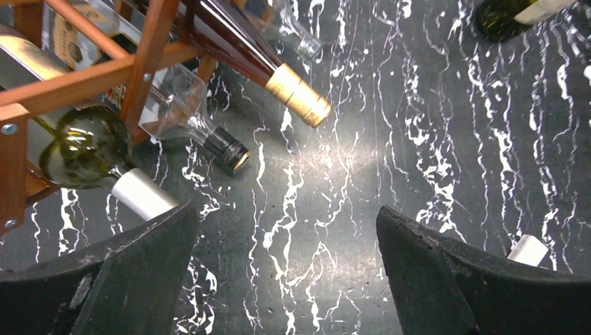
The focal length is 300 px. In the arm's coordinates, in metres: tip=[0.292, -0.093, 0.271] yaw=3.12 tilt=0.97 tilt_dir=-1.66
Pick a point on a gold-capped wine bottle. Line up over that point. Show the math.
Gold-capped wine bottle: pixel (237, 45)
Where the gripper would land: (268, 200)
Error right in the picture ≈ -0.035 m
Error up in the picture ≈ 0.138 m
Picture right, in the arm's axes = (cos(yaw), sin(yaw)) = (cos(3.12), sin(3.12)) = (-1.000, 0.022)
Picture up, in the arm's axes = (-sin(yaw), cos(yaw)) = (-0.022, -1.000)
Move = error right × picture right + error up × picture up = -0.035 × (-1.000, 0.022) + 0.138 × (-0.022, -1.000) = (0.032, -0.139) m
Target = tip + move = (0.292, -0.093) + (0.032, -0.139) = (0.324, -0.232) m
Length of the move = √(0.032² + (-0.139)²) = 0.143 m
Lined up already (within 0.02 m)? 0.143 ≥ 0.02, so no
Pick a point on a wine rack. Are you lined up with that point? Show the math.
Wine rack: pixel (83, 77)
Where the gripper would land: (268, 200)
Error right in the picture ≈ -0.136 m
Error up in the picture ≈ 0.086 m
Picture right, in the arm's axes = (cos(yaw), sin(yaw)) = (cos(3.12), sin(3.12)) = (-1.000, 0.022)
Picture up, in the arm's axes = (-sin(yaw), cos(yaw)) = (-0.022, -1.000)
Move = error right × picture right + error up × picture up = -0.136 × (-1.000, 0.022) + 0.086 × (-0.022, -1.000) = (0.134, -0.089) m
Target = tip + move = (0.292, -0.093) + (0.134, -0.089) = (0.426, -0.182) m
Length of the move = √(0.134² + (-0.089)²) = 0.161 m
Lined up (within 0.02 m)? 0.161 ≥ 0.02, so no
